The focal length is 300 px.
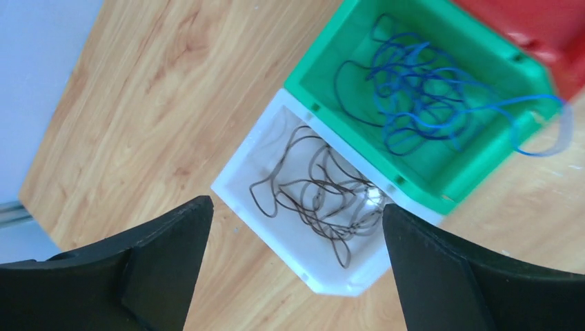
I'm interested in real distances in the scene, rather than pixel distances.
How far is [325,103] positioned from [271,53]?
0.106 m

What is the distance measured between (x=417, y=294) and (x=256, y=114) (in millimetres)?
284

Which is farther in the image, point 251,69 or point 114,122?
point 114,122

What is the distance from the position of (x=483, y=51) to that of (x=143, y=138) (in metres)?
0.405

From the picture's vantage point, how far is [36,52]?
39.0 centimetres

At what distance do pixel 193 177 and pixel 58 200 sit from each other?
28.2cm

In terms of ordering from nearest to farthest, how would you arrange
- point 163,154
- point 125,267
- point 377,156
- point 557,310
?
point 557,310 < point 125,267 < point 377,156 < point 163,154

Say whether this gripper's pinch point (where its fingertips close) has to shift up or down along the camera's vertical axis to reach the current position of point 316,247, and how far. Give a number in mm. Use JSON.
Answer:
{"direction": "down", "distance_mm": 63}

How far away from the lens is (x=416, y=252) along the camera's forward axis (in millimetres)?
106

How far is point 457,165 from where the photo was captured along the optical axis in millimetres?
260

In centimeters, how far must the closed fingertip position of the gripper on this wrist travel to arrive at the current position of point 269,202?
16.5

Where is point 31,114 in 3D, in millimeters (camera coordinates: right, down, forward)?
(-401, -82, 443)

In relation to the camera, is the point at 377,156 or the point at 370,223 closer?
the point at 377,156

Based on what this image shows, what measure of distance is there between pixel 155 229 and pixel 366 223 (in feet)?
0.838

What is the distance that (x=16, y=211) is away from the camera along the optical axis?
20.85 inches

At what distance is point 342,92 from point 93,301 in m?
0.283

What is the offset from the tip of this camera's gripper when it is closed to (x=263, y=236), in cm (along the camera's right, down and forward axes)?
(-3.1, 4.5, 12.9)

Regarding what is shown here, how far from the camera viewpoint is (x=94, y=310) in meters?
0.065

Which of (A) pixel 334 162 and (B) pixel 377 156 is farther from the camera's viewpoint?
(A) pixel 334 162

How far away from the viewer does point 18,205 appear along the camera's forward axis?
533 mm

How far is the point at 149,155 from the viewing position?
0.414 m

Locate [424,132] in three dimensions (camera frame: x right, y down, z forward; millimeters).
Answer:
(122, -35, 286)

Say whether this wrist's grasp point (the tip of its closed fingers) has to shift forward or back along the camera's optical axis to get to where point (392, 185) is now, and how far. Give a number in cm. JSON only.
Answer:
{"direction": "forward", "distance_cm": 8.3}

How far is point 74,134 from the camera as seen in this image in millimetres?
459

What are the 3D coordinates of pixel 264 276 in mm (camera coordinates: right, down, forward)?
(-42, 137, 378)

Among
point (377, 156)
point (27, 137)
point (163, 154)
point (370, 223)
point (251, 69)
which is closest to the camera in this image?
point (377, 156)

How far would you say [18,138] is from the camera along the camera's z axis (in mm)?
457
